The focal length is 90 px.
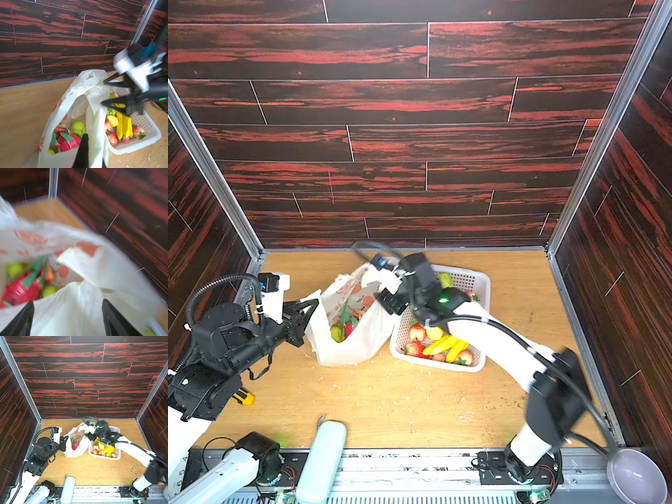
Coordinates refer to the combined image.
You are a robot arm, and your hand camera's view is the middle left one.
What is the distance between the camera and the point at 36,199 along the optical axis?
594mm

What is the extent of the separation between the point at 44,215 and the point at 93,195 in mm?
271

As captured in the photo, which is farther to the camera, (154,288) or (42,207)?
(42,207)

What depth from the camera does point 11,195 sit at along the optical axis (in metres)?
0.466

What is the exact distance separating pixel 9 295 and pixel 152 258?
503 millimetres

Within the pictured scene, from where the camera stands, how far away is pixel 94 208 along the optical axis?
19.54 inches

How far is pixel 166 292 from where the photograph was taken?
0.457 meters

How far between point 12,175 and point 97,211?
1.526ft

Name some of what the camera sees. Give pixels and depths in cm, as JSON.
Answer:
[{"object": "pink-red dragon fruit", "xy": [23, 288], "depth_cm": 21.1}]

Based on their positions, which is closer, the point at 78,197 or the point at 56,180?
the point at 78,197

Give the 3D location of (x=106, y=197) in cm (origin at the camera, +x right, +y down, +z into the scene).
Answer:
(9.4, -22.2, 42.9)

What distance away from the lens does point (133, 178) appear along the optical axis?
0.344 meters

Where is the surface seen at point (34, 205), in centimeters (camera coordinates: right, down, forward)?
(-29.1, -25.8, 50.8)

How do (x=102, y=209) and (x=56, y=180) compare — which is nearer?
(x=102, y=209)

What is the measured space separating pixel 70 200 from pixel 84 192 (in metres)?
0.133

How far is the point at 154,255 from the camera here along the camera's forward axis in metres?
0.416

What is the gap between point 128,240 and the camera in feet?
1.494

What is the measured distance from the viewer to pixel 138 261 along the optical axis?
1.547 ft
